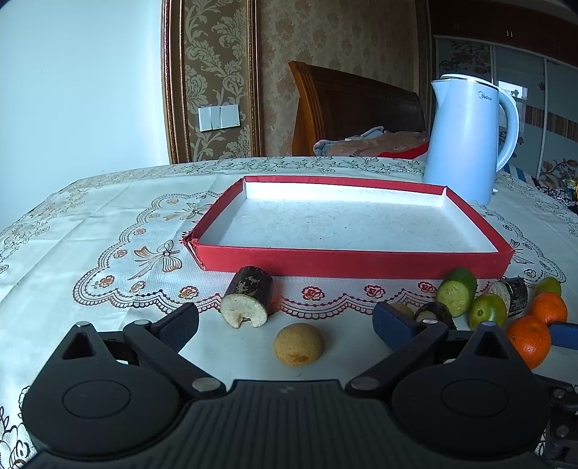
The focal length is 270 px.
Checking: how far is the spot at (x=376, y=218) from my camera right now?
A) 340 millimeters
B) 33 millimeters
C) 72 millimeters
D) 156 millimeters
A)
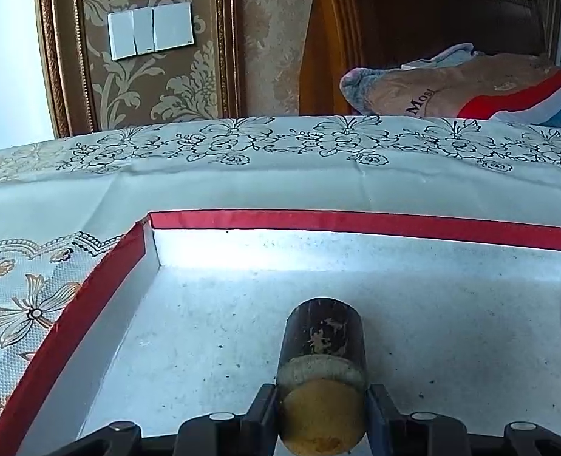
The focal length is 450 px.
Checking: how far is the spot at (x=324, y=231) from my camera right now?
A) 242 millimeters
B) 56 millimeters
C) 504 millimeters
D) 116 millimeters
A)
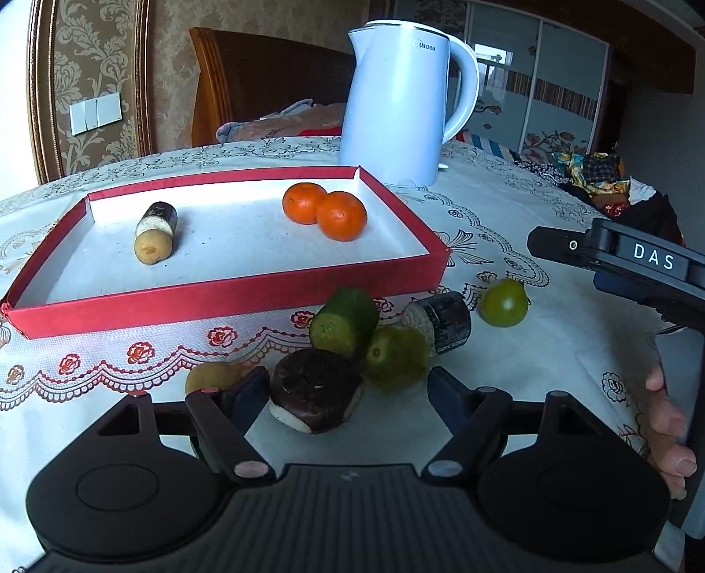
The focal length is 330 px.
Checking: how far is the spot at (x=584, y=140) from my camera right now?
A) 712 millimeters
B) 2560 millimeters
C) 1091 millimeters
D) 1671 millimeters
B)
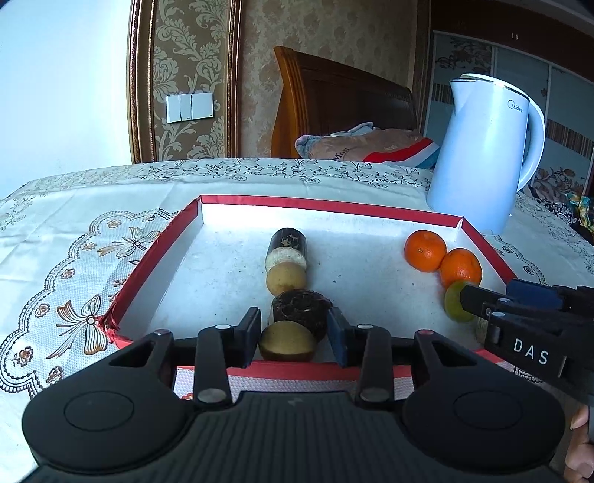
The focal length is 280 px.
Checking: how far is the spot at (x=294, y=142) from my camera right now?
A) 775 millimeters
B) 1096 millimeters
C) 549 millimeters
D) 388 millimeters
B)
